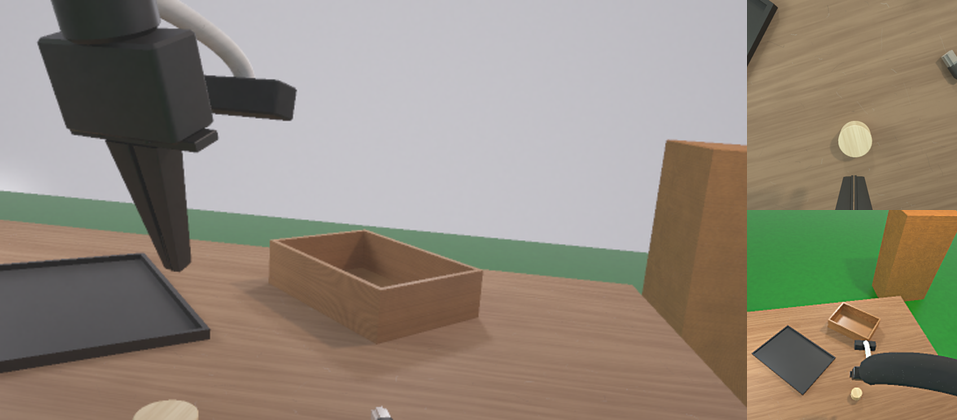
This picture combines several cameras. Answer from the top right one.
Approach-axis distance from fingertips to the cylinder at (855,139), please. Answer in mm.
88mm
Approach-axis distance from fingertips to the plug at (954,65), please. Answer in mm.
127mm
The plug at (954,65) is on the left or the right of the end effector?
Right
